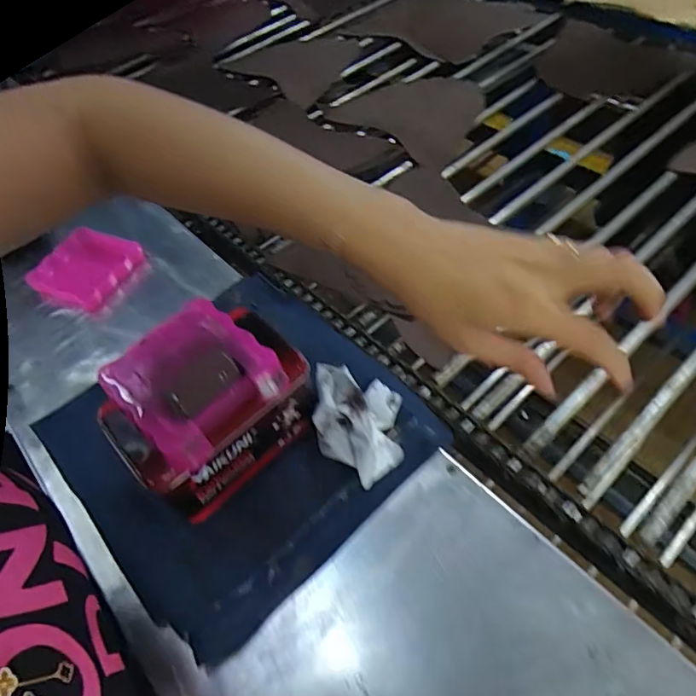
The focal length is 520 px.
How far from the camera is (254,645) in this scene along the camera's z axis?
1.311ft

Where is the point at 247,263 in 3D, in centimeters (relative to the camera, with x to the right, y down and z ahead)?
(-13.0, -10.9, 67.2)

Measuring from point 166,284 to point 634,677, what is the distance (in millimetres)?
589

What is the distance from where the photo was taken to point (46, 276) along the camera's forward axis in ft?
2.12

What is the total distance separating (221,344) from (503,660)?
317mm

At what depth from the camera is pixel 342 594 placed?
0.42 m

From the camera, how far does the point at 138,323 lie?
0.59 m

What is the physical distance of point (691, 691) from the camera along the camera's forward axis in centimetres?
35.9

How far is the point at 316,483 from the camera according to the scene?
1.509 ft

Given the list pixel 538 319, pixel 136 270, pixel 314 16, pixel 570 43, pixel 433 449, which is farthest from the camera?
pixel 314 16

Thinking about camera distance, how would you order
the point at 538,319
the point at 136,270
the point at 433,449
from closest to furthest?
the point at 538,319
the point at 433,449
the point at 136,270

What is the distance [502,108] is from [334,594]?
0.78 metres

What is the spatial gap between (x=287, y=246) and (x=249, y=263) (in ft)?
0.18

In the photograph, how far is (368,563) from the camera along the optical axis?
16.82 inches

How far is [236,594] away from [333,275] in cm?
37.5

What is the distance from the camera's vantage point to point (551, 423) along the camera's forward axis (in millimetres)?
513

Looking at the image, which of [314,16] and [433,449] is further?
[314,16]

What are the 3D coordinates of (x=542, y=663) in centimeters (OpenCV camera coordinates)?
(14.3, 23.1, 37.9)

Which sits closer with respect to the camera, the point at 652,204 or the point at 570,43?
the point at 652,204

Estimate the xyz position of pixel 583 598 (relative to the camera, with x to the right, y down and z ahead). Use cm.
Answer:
(18.2, 19.3, 39.9)

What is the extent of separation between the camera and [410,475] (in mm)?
466

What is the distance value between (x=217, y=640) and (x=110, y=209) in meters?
0.58

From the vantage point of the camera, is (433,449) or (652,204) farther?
(652,204)
